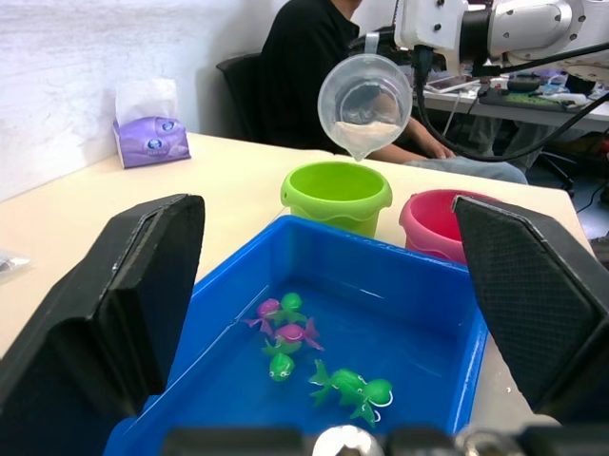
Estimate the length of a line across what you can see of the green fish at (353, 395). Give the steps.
Real size ≈ 5.6 cm
Opposite edges: (312, 383), (387, 406)
Apparent size = √((387 − 312)² + (406 − 383)²) = 78 px
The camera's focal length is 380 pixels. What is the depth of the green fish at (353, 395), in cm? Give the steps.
Depth = focal length × real size ÷ apparent size = 380 × 5.6 ÷ 78 = 27.3 cm
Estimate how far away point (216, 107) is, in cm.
95.5
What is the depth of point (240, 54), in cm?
100.7
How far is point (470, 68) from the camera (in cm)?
34.8
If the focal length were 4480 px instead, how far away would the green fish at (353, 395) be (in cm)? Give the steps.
Depth = focal length × real size ÷ apparent size = 4480 × 5.6 ÷ 78 = 321.6 cm
